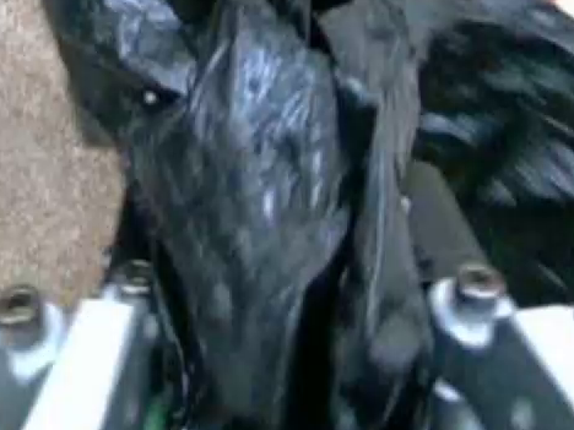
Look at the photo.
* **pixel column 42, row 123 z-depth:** 17.6 in
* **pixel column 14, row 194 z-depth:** 16.2 in
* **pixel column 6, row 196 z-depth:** 16.1 in
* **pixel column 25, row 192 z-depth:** 16.4 in
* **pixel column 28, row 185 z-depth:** 16.5 in
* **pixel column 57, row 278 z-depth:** 15.8 in
